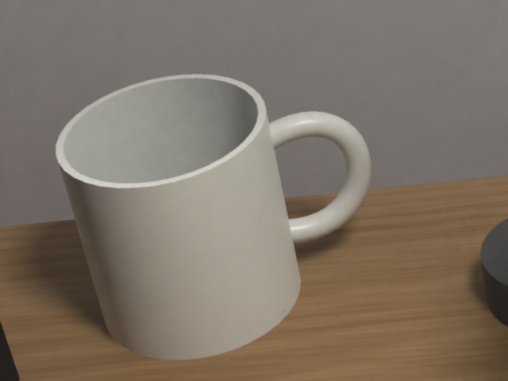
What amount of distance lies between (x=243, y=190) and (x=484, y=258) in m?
0.095

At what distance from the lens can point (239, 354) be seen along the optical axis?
60.7cm

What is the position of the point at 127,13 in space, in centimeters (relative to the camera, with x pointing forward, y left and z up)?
(98.3, 7.9, 11.0)

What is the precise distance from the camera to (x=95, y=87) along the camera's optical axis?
1014mm

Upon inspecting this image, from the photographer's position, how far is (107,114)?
0.631 m

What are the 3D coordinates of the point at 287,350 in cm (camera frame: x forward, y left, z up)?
(60.3, -1.3, -6.1)

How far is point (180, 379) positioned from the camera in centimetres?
60.0

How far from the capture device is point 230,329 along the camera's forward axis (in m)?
0.605

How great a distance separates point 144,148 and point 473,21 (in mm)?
374

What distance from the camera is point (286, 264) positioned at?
0.617 metres

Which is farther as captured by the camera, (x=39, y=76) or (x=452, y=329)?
(x=39, y=76)

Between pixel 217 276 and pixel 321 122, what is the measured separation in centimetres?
7.2

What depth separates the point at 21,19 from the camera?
3.253 ft

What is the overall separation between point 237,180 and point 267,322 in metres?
0.066

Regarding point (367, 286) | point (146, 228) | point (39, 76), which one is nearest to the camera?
point (146, 228)

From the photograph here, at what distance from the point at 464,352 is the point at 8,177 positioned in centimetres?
53.9

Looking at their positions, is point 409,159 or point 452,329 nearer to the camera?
point 452,329

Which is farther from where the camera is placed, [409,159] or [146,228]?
[409,159]

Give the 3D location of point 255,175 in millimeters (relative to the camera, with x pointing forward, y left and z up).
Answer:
(586, -1, 6)

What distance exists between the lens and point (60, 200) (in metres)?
1.066

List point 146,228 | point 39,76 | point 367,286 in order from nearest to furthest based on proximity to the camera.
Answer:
point 146,228
point 367,286
point 39,76

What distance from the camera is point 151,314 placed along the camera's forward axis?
23.65 inches

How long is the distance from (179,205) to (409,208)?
0.135 meters
